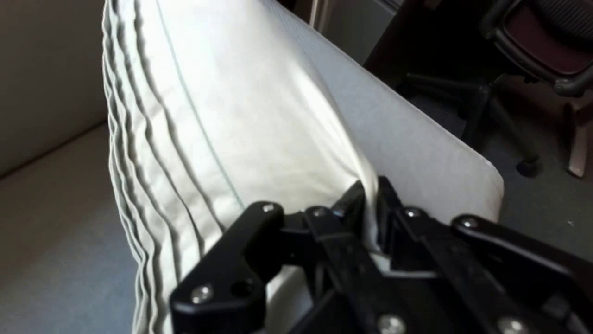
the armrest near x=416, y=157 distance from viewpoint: 53.5 centimeters.
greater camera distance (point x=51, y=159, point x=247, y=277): Point x=51, y=159.
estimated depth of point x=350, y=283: 8.5 centimeters.
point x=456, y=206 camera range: 51.4 centimeters.
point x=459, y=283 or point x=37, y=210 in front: Point x=459, y=283.
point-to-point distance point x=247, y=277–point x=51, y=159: 43.1 centimeters.
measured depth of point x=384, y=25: 136.1 centimeters.
